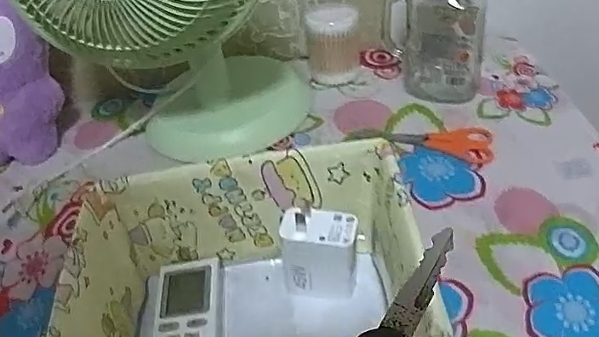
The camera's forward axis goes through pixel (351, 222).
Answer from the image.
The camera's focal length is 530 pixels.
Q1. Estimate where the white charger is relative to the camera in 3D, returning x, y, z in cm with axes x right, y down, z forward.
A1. (-1.9, 1.1, 32.0)

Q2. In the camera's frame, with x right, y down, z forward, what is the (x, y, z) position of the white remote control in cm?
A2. (-10.7, 5.8, 31.8)

